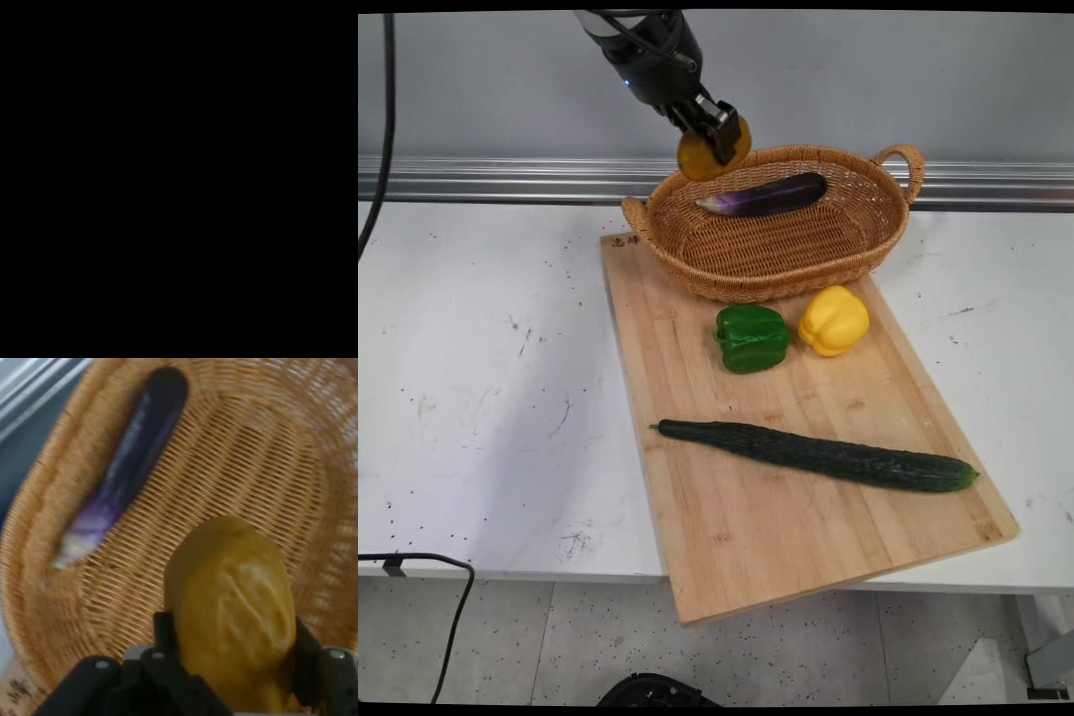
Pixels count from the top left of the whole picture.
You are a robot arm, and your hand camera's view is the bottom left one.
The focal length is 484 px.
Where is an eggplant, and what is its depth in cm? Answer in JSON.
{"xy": [124, 462], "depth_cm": 41.2}
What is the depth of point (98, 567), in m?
0.41
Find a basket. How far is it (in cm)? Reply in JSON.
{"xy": [289, 462], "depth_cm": 43.2}
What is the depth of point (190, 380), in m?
0.45
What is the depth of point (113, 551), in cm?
41.8
